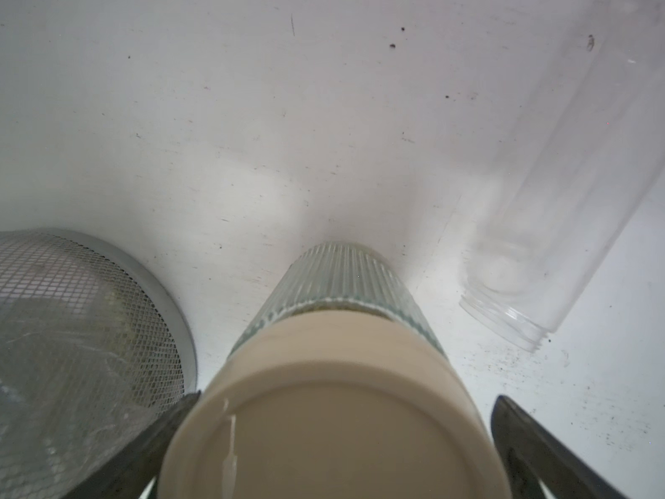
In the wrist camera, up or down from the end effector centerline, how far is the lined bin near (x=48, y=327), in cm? up: 0.1 centimetres
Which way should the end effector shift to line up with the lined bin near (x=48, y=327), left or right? left
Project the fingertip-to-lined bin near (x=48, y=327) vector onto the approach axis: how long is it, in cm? 3.7 centimetres
